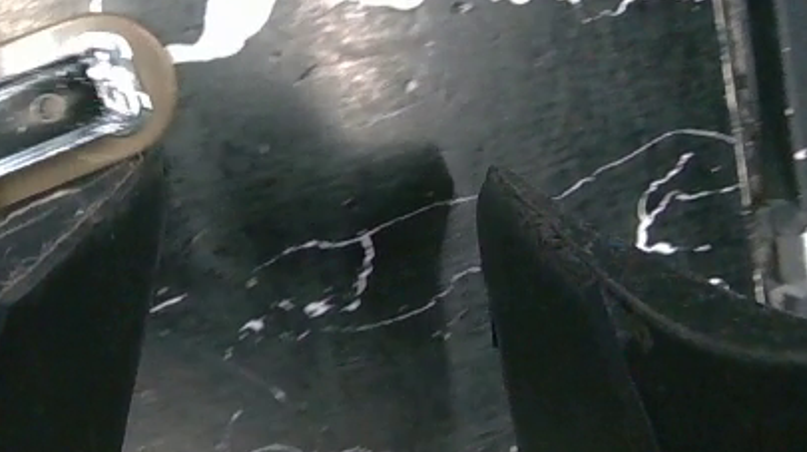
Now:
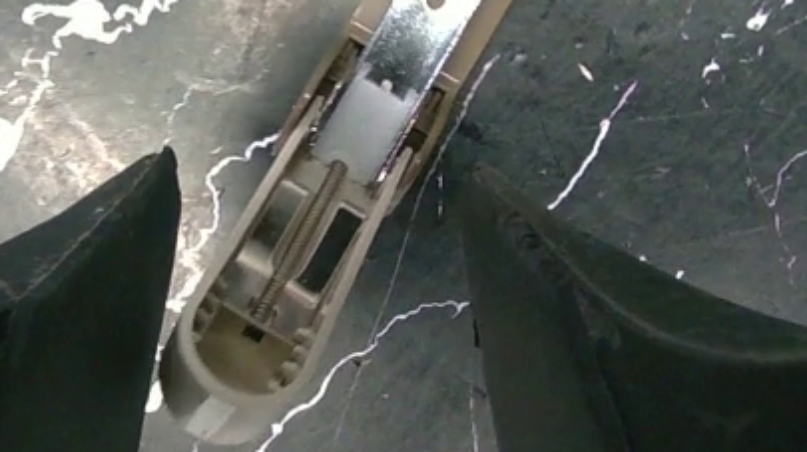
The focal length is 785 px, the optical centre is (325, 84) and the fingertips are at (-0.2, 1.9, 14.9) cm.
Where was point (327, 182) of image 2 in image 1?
out of view
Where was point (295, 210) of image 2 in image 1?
out of view
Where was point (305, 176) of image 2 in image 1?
out of view
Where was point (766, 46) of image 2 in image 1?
[309, 334]
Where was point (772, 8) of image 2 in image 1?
[334, 305]
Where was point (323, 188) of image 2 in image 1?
out of view
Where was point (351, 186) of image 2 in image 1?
out of view
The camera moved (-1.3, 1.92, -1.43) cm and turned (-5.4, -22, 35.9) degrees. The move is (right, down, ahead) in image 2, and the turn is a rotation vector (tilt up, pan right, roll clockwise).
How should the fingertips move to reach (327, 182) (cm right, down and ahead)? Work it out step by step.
Match in image 1: out of view, so can't triangulate
Depth ≈ 15.4 cm
Right of the camera = (x - centre x) · depth / focal length = (327 - 325) · 15.4 / 785 = 0.0 cm
Down from the camera = (y - centre y) · depth / focal length = (182 - 84) · 15.4 / 785 = 1.9 cm
From the fingertips = (right, down, depth) - fingertips = (0.0, 1.9, 15.4) - (-0.2, 1.9, 14.9) = (0.2, 0.0, 0.5) cm
Between the fingers? yes
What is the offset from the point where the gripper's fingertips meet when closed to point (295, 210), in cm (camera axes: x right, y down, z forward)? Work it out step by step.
Match in image 1: out of view, so can't triangulate
Depth ≈ 14.7 cm
Right of the camera = (x - centre x) · depth / focal length = (295 - 325) · 14.7 / 785 = -0.6 cm
Down from the camera = (y - centre y) · depth / focal length = (210 - 84) · 14.7 / 785 = 2.4 cm
From the fingertips = (right, down, depth) - fingertips = (-0.6, 2.4, 14.7) - (-0.2, 1.9, 14.9) = (-0.4, 0.5, -0.2) cm
Between the fingers? yes
